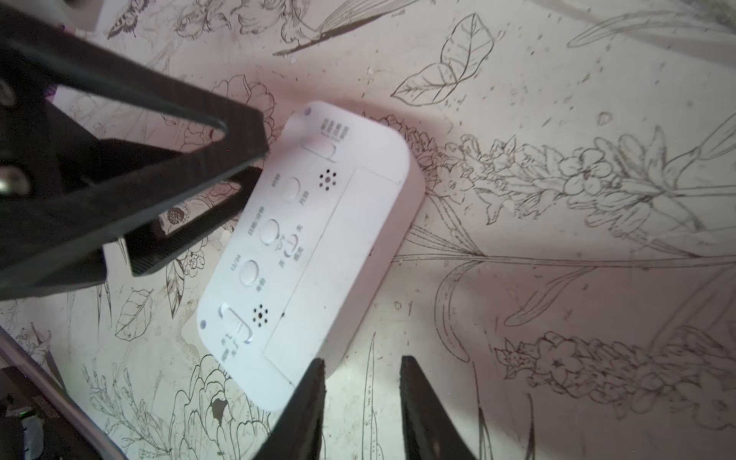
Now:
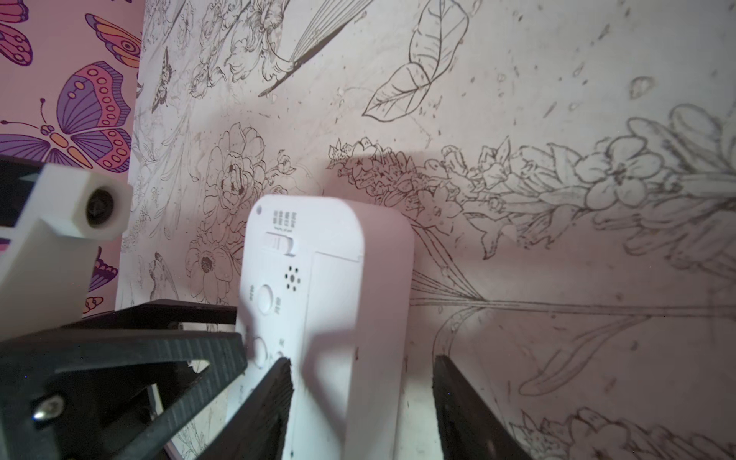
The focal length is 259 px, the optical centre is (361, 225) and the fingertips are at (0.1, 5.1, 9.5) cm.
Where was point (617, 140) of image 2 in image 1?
[587, 150]
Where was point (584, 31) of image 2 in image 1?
[574, 74]
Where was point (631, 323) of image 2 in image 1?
[585, 271]
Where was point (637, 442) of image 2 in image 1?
[581, 351]
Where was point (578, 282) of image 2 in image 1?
[553, 243]
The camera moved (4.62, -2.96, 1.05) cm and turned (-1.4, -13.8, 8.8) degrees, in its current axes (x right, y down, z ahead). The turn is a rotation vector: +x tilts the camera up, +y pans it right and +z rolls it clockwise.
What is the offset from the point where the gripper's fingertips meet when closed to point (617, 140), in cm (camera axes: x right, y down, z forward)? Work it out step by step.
In image 1: (587, 150)
Lens distortion: small
With the camera's turn undone = (587, 150) rotated by (1.4, 13.8, -8.8) degrees = (711, 69)
Disparity in x = 711 - 617 = 94 px
Pixels from centre = 711 - 361 = 350 px
Depth = (focal length * move right - pixels from centre * move ahead) / disparity = (259 * 4.62 - 350 * 1.05) / 94 = (1196.58 - 367.5) / 94 = 829.08 / 94 = 8.8 cm
Right of the camera ≈ 8.8 cm
Down from the camera ≈ -2.7 cm
From the fingertips = (right, down, depth) - fingertips = (8.8, -2.7, 8.8) - (0.1, 5.1, 9.5) = (8.7, -7.8, -0.7) cm
Would the fingertips close on that exact spot? no
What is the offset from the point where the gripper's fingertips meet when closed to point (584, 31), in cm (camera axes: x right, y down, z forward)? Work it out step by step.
In image 1: (574, 74)
Lens distortion: small
With the camera's turn undone = (574, 74) rotated by (1.4, 13.8, -8.8) degrees = (675, -24)
Disparity in x = 675 - 584 = 91 px
Pixels from centre = 675 - 361 = 314 px
Depth = (focal length * move right - pixels from centre * move ahead) / disparity = (259 * 4.62 - 314 * 1.05) / 91 = (1196.58 - 329.7) / 91 = 866.88 / 91 = 9.5 cm
Right of the camera ≈ 8.1 cm
Down from the camera ≈ -6.7 cm
From the fingertips = (right, down, depth) - fingertips = (8.1, -6.7, 9.5) - (0.1, 5.1, 9.5) = (8.0, -11.8, 0.0) cm
Would the fingertips close on that exact spot? no
